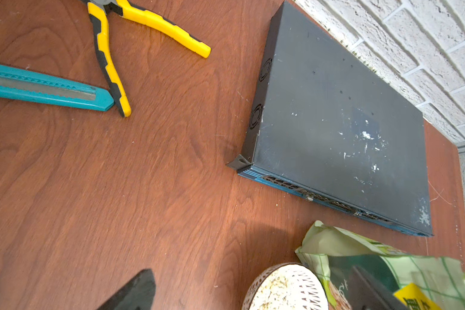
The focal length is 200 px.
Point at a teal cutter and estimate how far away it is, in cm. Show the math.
Position in the image: (54, 88)
Edges: (35, 102), (42, 74)
Apparent size = sqrt((42 - 35)^2 + (102 - 74)^2) = 29 px
Actual size ≈ 2.8 cm
Depth = focal length * actual size / apparent size = 200 * 2.8 / 29 = 19.3 cm
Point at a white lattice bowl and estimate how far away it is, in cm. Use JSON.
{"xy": [286, 306], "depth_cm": 24.8}
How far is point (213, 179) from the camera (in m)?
0.269
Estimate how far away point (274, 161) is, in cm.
26.7
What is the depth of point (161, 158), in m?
0.244
